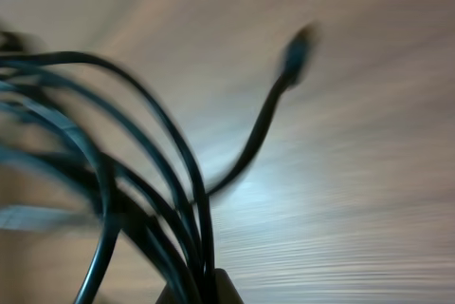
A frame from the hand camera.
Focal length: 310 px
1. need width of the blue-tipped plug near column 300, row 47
Approximately 2.3 cm.
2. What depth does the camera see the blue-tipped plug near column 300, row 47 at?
Approximately 26.7 cm.
